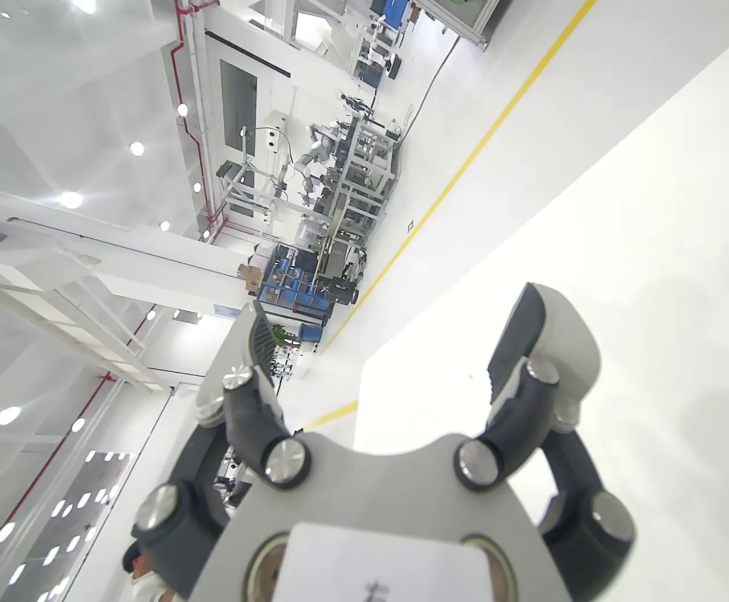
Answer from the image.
Is the point at (170, 279) farther from the camera than the point at (155, 325), or is it the other way around?
Answer:
point at (155, 325)
Can you measure the point at (301, 388) to the point at (97, 496), in metres? Digits only.
Answer:
4.17
Please report the distance between the lens and the point at (108, 489). Give it in metres. Digits only.
Answer:
4.93
Which has the larger distance to the camera, the point at (97, 496) or the point at (332, 379)?
Answer:
point at (97, 496)
